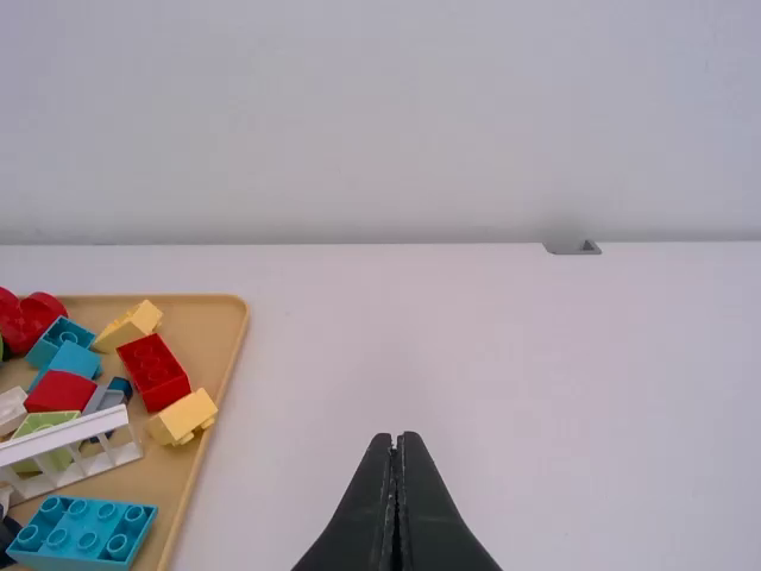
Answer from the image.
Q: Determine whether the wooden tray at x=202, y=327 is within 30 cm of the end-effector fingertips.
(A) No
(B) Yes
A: (A)
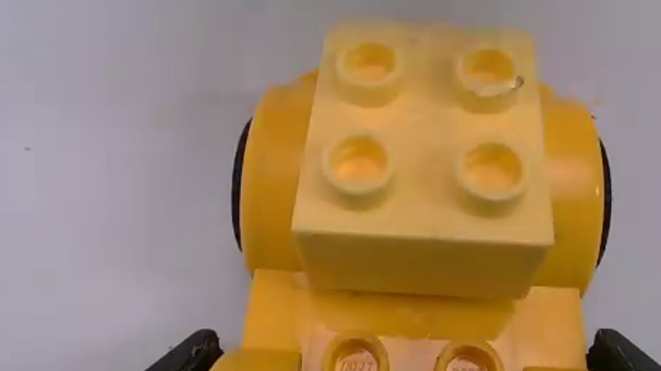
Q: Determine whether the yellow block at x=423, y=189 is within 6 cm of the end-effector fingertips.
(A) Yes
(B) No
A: (A)
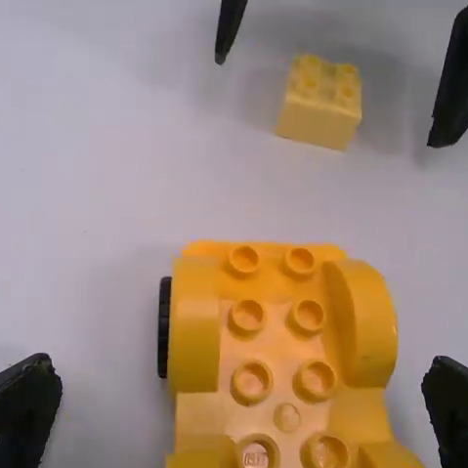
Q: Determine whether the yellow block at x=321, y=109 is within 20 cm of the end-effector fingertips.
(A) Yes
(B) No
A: (A)
